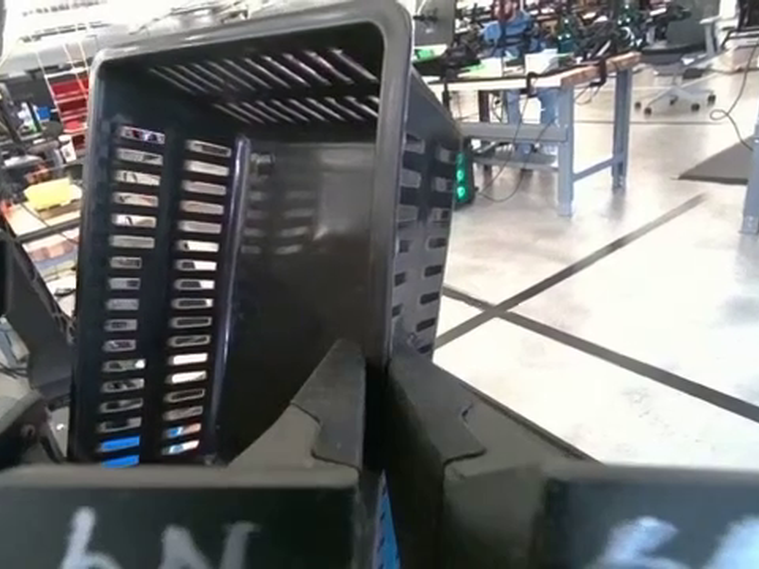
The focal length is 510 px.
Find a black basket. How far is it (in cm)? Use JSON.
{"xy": [269, 128], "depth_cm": 19.0}
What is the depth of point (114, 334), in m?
0.18
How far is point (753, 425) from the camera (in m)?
1.54
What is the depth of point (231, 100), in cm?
17.0
